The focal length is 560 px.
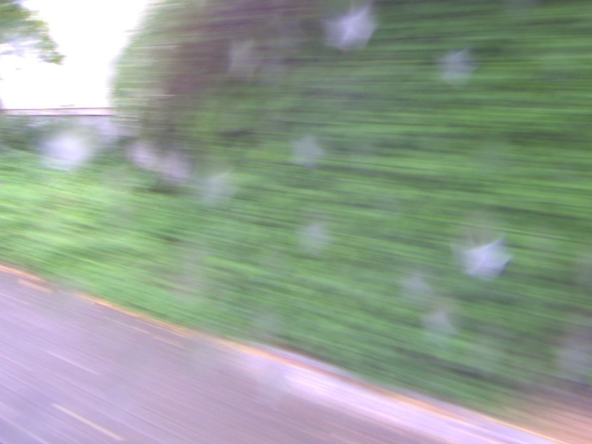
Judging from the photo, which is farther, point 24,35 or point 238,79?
point 24,35

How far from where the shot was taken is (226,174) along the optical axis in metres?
5.35

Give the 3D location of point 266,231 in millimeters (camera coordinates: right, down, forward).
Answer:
(-230, 77, 4592)

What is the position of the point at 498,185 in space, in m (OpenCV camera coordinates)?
(1.25, -0.21, 3.33)

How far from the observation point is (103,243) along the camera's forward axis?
6086 mm

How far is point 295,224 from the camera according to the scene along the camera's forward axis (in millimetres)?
4384

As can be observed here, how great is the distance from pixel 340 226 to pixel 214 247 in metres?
1.80

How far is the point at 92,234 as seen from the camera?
708 cm

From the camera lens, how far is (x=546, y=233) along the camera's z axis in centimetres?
324

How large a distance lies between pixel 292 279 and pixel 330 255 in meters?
0.36

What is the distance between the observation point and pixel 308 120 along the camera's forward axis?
4.17 meters

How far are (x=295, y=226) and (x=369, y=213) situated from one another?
73 centimetres

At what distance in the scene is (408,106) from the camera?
3.58m

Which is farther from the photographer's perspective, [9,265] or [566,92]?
[9,265]

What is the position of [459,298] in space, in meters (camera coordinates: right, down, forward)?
(1.05, 0.47, 3.52)

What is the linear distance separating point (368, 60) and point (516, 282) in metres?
1.72

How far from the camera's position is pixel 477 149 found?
342 centimetres

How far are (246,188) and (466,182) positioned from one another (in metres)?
1.95

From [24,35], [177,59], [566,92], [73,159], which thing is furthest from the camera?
[73,159]

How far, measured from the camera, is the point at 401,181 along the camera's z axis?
146 inches

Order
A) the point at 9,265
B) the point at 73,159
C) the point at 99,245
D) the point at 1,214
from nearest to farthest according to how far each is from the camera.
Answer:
the point at 99,245 < the point at 9,265 < the point at 1,214 < the point at 73,159

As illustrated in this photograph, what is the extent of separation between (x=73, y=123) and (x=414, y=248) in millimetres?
13289

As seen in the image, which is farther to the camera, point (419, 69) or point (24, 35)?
point (24, 35)
